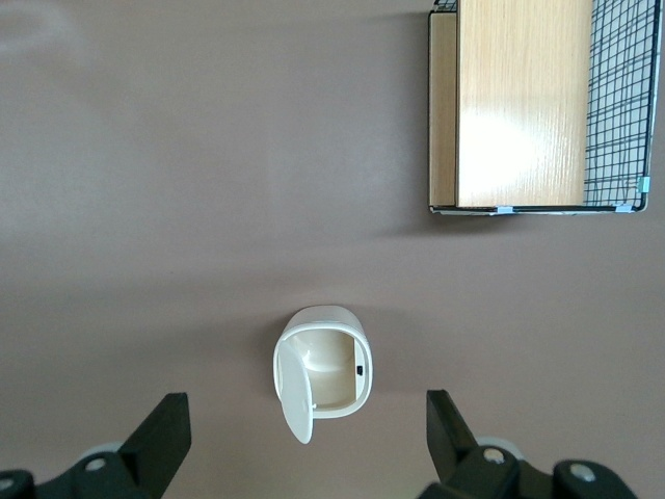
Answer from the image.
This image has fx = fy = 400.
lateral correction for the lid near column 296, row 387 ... left
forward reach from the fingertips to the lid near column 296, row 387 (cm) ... 35.8
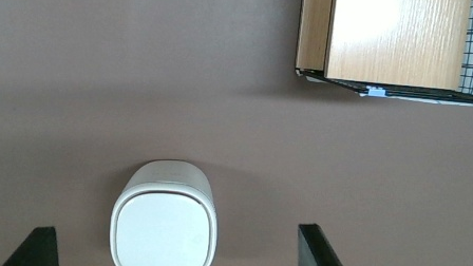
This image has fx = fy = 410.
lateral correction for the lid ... left
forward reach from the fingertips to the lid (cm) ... 32.9
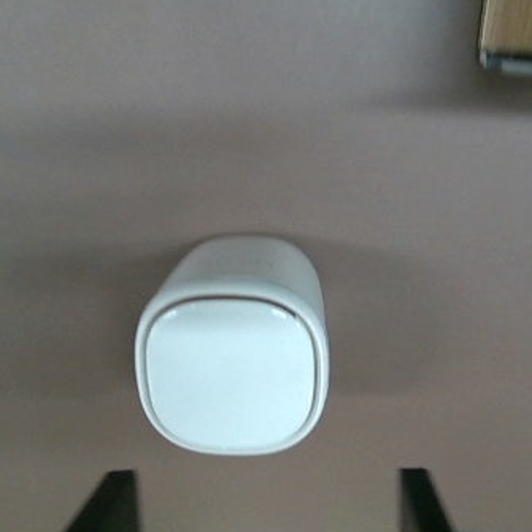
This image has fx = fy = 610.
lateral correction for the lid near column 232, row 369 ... left
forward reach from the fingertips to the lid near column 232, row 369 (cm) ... 25.9
